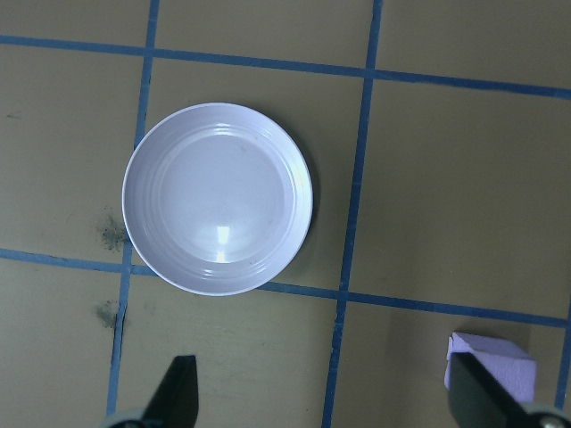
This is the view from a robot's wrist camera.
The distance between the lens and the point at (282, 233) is 44.2 cm.
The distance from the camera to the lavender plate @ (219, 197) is 44.9 cm.
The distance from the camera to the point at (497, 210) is 43.4 cm.
